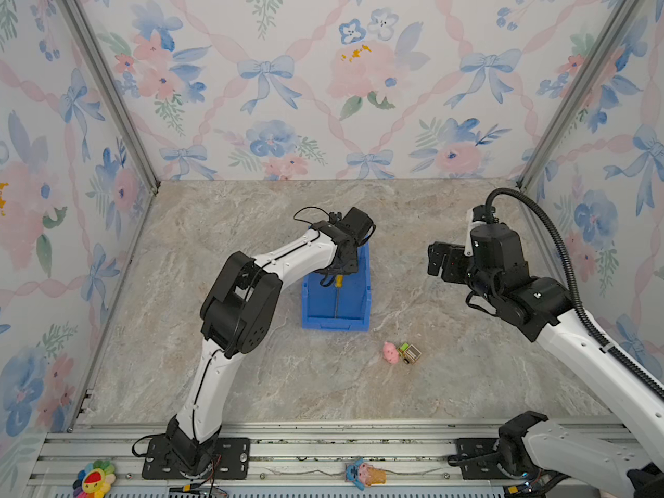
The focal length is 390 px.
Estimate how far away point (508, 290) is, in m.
0.574
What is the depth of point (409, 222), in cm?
113.4
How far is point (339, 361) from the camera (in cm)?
87.9
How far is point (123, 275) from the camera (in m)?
1.076
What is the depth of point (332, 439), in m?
0.792
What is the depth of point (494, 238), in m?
0.566
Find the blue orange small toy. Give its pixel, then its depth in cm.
(367, 474), 71.3 cm
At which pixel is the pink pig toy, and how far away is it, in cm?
(390, 352), 86.1 cm
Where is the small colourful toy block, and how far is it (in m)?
(409, 354), 0.852 m
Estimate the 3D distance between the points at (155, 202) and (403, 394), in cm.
89.6
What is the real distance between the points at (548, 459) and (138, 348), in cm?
83.8
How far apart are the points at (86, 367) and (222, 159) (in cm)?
65.4
